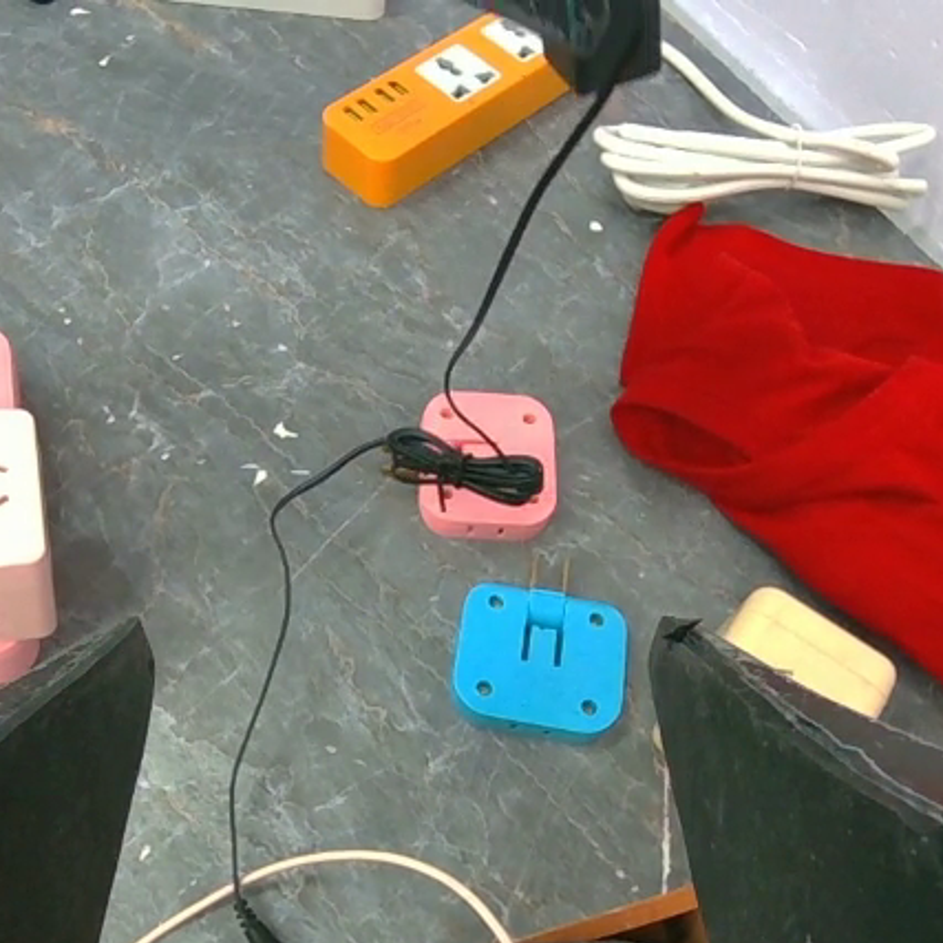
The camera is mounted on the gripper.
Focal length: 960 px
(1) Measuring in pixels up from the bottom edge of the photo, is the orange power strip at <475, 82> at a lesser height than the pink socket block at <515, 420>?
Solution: no
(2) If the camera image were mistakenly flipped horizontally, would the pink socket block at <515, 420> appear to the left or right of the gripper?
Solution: left
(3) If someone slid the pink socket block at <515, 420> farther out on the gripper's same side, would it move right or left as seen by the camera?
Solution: right
